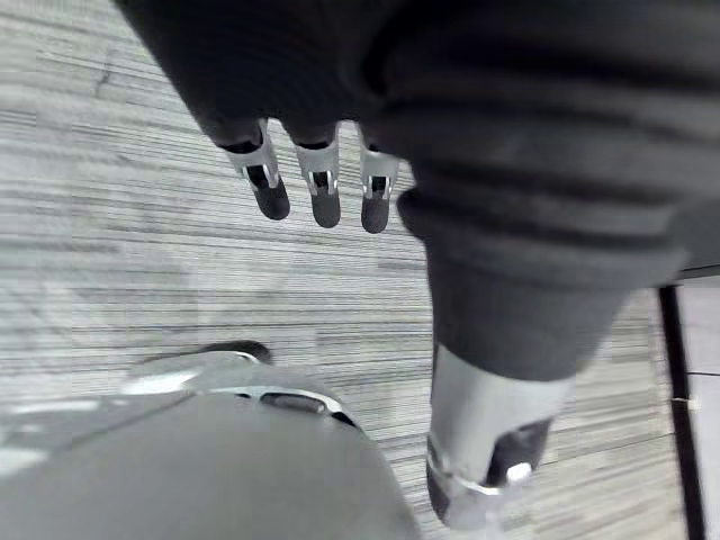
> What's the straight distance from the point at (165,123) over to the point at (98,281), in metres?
0.272
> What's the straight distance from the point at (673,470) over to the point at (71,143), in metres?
1.561
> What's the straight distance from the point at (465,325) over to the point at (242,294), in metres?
0.552
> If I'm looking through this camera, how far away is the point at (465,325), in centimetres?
6.4
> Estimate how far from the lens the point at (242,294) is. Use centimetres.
56.7
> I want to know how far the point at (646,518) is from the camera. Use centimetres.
87.7
